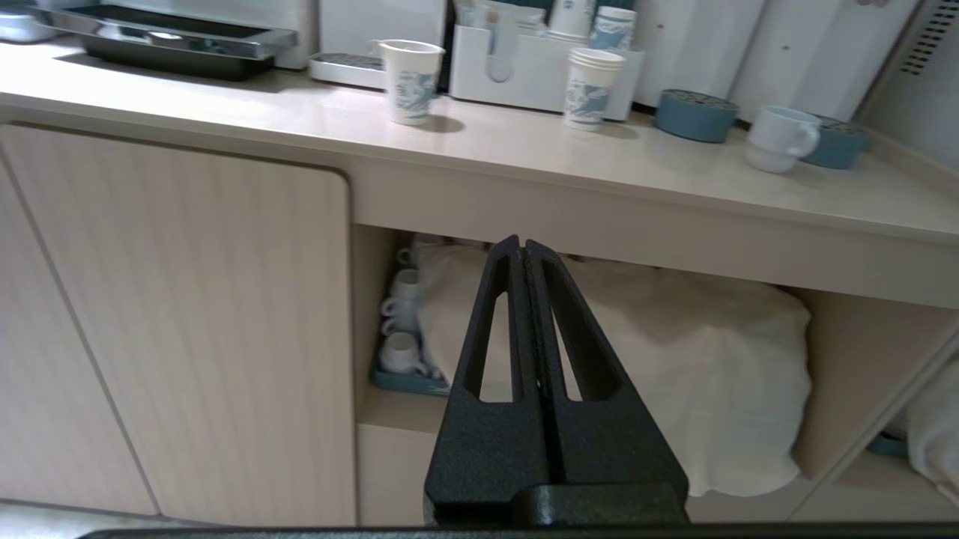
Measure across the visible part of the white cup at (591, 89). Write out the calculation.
True span ≈ 6.0 cm
Opposite edges: (566, 86), (609, 92)
Span in pixels = √((609 − 566)² + (92 − 86)²) = 43 px
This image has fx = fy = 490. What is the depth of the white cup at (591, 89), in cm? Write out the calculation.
Depth = focal length × true span / span in pixels = 490 × 6.0 / 43 = 68.4 cm
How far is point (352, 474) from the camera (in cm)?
87.6
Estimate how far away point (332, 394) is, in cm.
76.0
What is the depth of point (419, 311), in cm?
85.2
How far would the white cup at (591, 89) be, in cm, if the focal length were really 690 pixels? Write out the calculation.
Depth = focal length × true span / span in pixels = 690 × 6.0 / 43 = 96.3 cm
